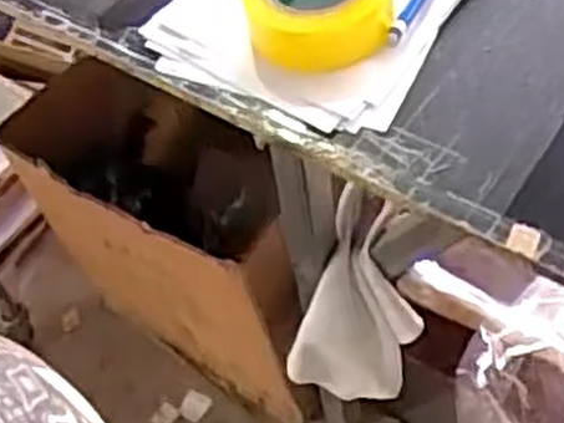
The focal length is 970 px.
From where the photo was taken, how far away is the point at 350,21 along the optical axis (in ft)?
2.47

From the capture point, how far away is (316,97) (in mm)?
749

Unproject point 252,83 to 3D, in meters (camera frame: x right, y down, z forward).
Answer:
(-0.023, -0.101, 0.768)

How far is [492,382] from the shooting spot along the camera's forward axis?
3.526 feet

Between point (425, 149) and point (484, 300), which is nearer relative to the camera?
point (425, 149)

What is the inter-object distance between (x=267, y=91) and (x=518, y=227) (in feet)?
0.75

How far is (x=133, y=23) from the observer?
0.83 m

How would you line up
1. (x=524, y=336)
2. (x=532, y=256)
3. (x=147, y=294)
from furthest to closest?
(x=147, y=294), (x=524, y=336), (x=532, y=256)

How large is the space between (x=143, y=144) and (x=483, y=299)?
53.0 centimetres

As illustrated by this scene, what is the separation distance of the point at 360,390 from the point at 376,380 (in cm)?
2.7

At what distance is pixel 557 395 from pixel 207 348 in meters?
0.61

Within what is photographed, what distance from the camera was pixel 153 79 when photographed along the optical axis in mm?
798

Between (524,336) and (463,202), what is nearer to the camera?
(463,202)

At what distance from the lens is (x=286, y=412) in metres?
1.47

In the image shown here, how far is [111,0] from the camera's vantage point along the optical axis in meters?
0.86

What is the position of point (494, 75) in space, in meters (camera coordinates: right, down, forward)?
(0.166, -0.106, 0.743)

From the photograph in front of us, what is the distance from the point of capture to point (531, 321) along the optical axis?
113.3 centimetres

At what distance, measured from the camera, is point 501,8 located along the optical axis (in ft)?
2.55

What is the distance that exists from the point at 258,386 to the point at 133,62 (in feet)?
2.65

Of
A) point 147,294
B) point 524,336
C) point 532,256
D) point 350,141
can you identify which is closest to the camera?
point 532,256

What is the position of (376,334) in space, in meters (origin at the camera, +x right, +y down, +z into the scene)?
(0.103, 0.131, 1.060)

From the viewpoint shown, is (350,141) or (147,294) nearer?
(350,141)

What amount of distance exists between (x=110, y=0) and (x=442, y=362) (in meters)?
0.59
